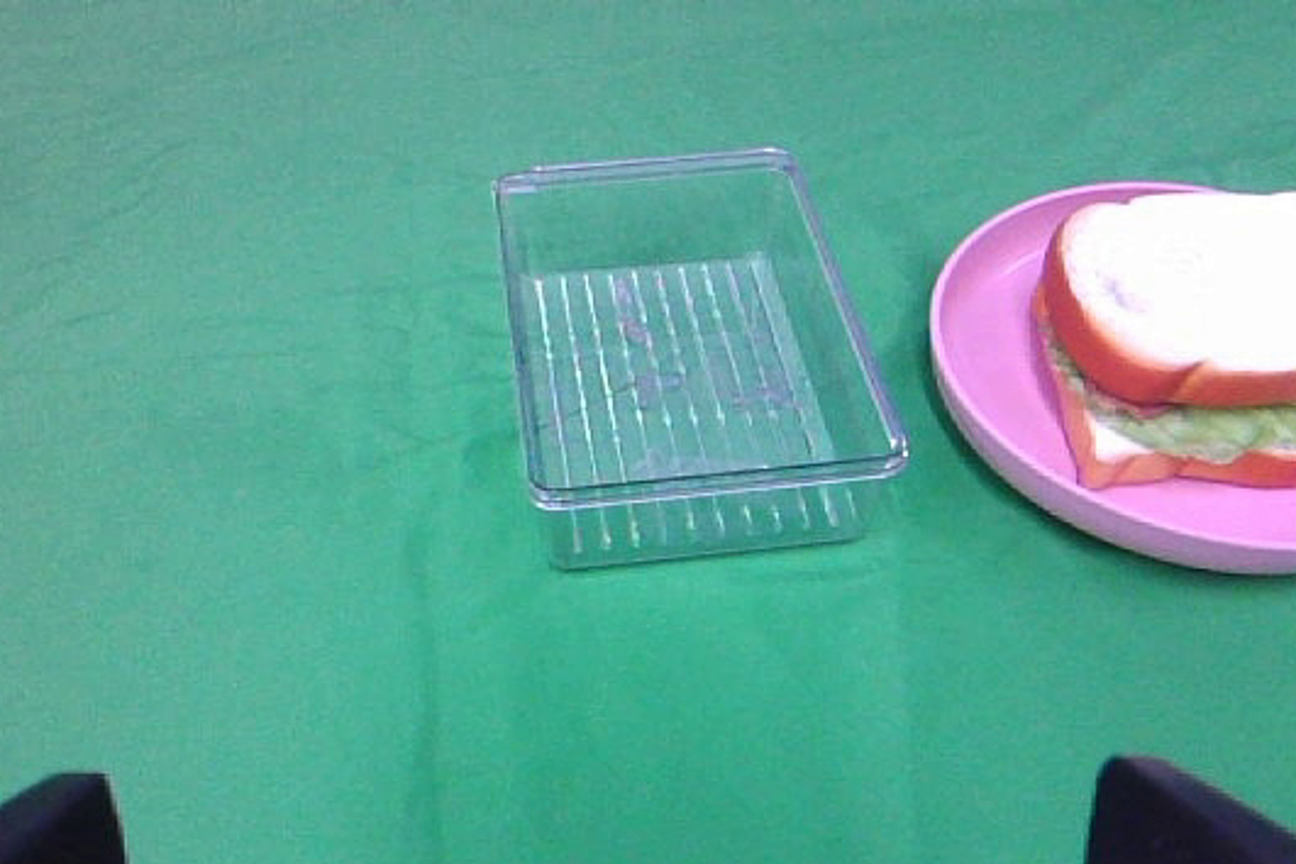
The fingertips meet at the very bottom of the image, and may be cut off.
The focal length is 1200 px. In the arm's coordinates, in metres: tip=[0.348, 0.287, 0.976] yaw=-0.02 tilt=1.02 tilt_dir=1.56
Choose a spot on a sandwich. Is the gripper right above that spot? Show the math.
Sandwich: at (1211, 323)
Going straight down, the gripper lands: below the picture
Gap right in the picture ~ 0.226 m
Gap up in the picture ~ 0.286 m
Picture right, in the arm's axes = (cos(yaw), sin(yaw)) = (cos(-0.02), sin(-0.02)) = (1.000, -0.020)
Picture up, in the arm's axes = (-sin(yaw), cos(yaw)) = (0.020, 1.000)
Move = gap right * picture right + gap up * picture up = 0.226 * (1.000, -0.020) + 0.286 * (0.020, 1.000) = (0.232, 0.281) m
New position = tip + move = (0.348, 0.287) + (0.232, 0.281) = (0.580, 0.568) m
Distance to move = sqrt(0.232**2 + 0.281**2) = 0.364 m
Lined up (within 0.02 m)? 0.364 >= 0.02, so no
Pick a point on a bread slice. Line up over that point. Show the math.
Bread slice: at (1287, 445)
Going straight down, the gripper lands: below the picture
Gap right in the picture ~ 0.256 m
Gap up in the picture ~ 0.251 m
Picture right, in the arm's axes = (cos(yaw), sin(yaw)) = (cos(-0.02), sin(-0.02)) = (1.000, -0.020)
Picture up, in the arm's axes = (-sin(yaw), cos(yaw)) = (0.020, 1.000)
Move = gap right * picture right + gap up * picture up = 0.256 * (1.000, -0.020) + 0.251 * (0.020, 1.000) = (0.261, 0.246) m
New position = tip + move = (0.348, 0.287) + (0.261, 0.246) = (0.609, 0.533) m
Distance to move = sqrt(0.261**2 + 0.246**2) = 0.359 m
Lined up to begin with (within 0.02 m)? 0.359 >= 0.02, so no
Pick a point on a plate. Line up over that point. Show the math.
Plate: at (1189, 523)
Going straight down, the gripper lands: below the picture
Gap right in the picture ~ 0.220 m
Gap up in the picture ~ 0.228 m
Picture right, in the arm's axes = (cos(yaw), sin(yaw)) = (cos(-0.02), sin(-0.02)) = (1.000, -0.020)
Picture up, in the arm's axes = (-sin(yaw), cos(yaw)) = (0.020, 1.000)
Move = gap right * picture right + gap up * picture up = 0.220 * (1.000, -0.020) + 0.228 * (0.020, 1.000) = (0.225, 0.224) m
New position = tip + move = (0.348, 0.287) + (0.225, 0.224) = (0.573, 0.511) m
Distance to move = sqrt(0.225**2 + 0.224**2) = 0.317 m
Lined up to begin with (within 0.02 m)? 0.317 >= 0.02, so no
